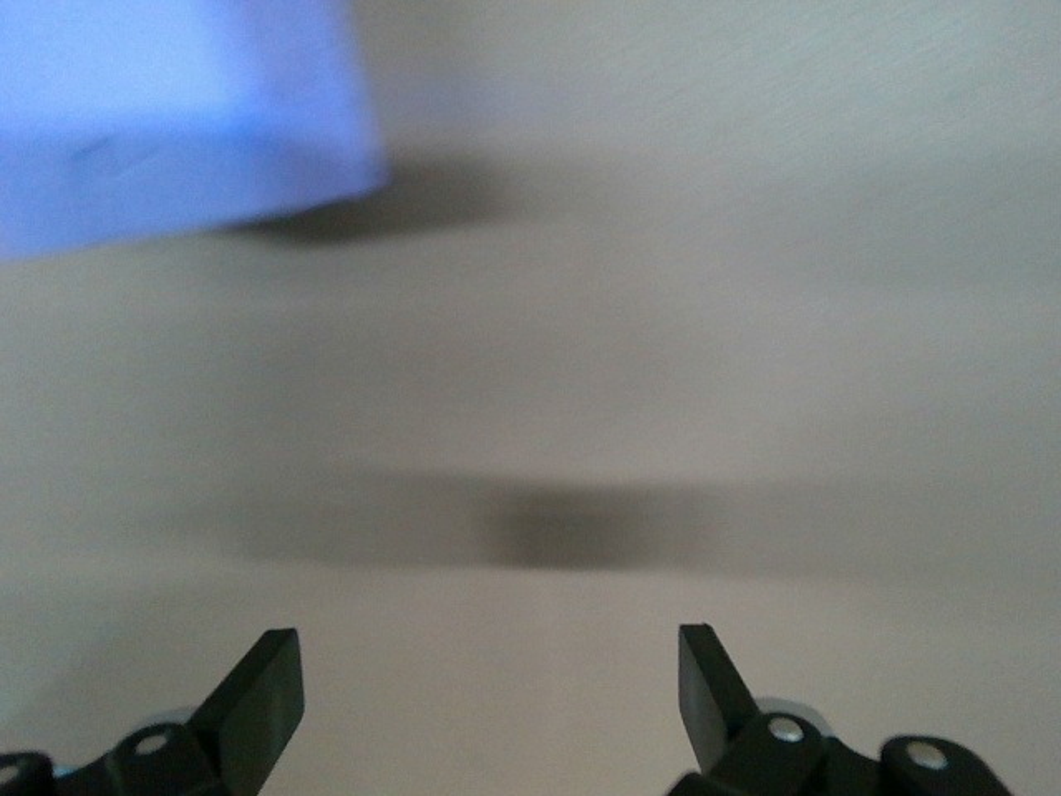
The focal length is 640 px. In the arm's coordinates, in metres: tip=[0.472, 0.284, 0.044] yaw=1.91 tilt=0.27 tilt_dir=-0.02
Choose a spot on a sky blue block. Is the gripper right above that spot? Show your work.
Sky blue block: at (159, 116)
Spot straight below the gripper: (513, 534)
Error right in the picture ≈ -0.055 m
Error up in the picture ≈ 0.121 m
Picture right, in the arm's axes = (cos(yaw), sin(yaw)) = (cos(1.91), sin(1.91)) = (-0.333, 0.943)
Picture up, in the arm's axes = (-sin(yaw), cos(yaw)) = (-0.943, -0.333)
Move = error right × picture right + error up × picture up = -0.055 × (-0.333, 0.943) + 0.121 × (-0.943, -0.333) = (-0.096, -0.092) m
Target = tip + move = (0.472, 0.284) + (-0.096, -0.092) = (0.376, 0.192) m
Length of the move = √((-0.096)² + (-0.092)²) = 0.133 m
Lined up (within 0.02 m)? 0.133 ≥ 0.02, so no
